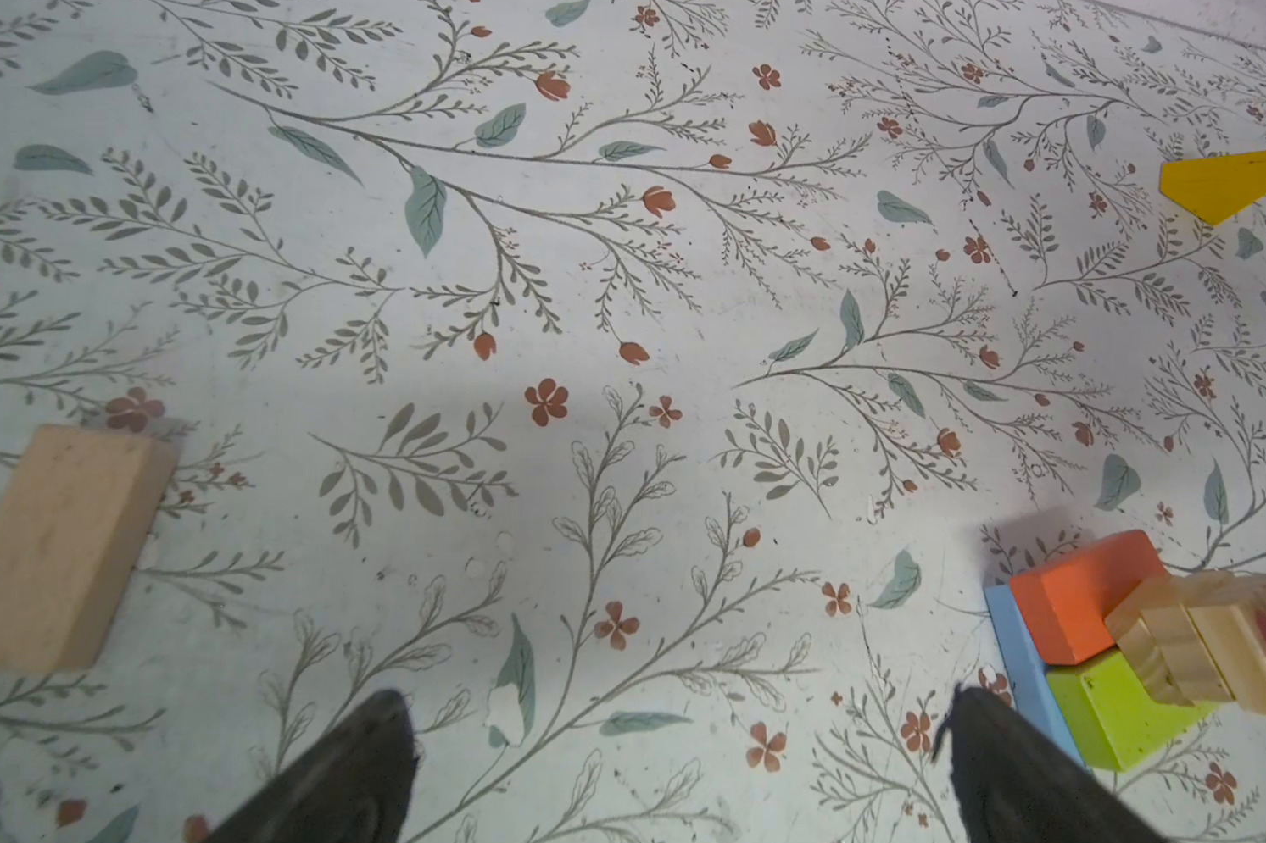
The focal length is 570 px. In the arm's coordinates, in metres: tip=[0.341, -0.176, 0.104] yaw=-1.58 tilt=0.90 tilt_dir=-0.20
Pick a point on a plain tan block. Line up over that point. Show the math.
Plain tan block: pixel (26, 615)
Where the gripper would land: (606, 696)
Offset right in the picture ≈ -0.151 m
Offset up in the picture ≈ 0.021 m
Picture right, in the arm's axes = (cos(yaw), sin(yaw)) = (cos(-1.58), sin(-1.58)) = (-0.009, -1.000)
Picture up, in the arm's axes = (-sin(yaw), cos(yaw)) = (1.000, -0.009)
Move = offset right × picture right + offset up × picture up = -0.151 × (-0.009, -1.000) + 0.021 × (1.000, -0.009) = (0.022, 0.151) m
New position = tip + move = (0.341, -0.176) + (0.022, 0.151) = (0.363, -0.025) m
Distance to move = √(0.022² + 0.151²) = 0.153 m
Lined up before moving (within 0.02 m)? 0.153 ≥ 0.02, so no
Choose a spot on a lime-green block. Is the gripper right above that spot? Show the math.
Lime-green block: pixel (1123, 724)
Where the gripper would land: (606, 696)
Offset right in the picture ≈ 0.172 m
Offset up in the picture ≈ -0.010 m
Picture right, in the arm's axes = (cos(yaw), sin(yaw)) = (cos(-1.58), sin(-1.58)) = (-0.009, -1.000)
Picture up, in the arm's axes = (-sin(yaw), cos(yaw)) = (1.000, -0.009)
Move = offset right × picture right + offset up × picture up = 0.172 × (-0.009, -1.000) + (-0.010) × (1.000, -0.009) = (-0.012, -0.172) m
New position = tip + move = (0.341, -0.176) + (-0.012, -0.172) = (0.329, -0.348) m
Distance to move = √((-0.012)² + (-0.172)²) = 0.172 m
Lined up (within 0.02 m)? 0.172 ≥ 0.02, so no
